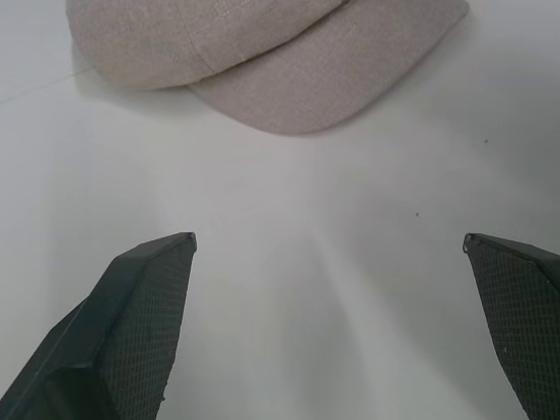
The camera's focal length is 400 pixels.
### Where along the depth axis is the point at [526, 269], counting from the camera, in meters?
0.075

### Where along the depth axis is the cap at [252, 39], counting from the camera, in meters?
0.223

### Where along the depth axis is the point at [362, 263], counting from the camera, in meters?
0.174

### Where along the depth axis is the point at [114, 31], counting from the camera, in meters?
0.231

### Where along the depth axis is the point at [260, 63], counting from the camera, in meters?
0.247

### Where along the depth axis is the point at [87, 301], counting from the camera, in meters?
0.066

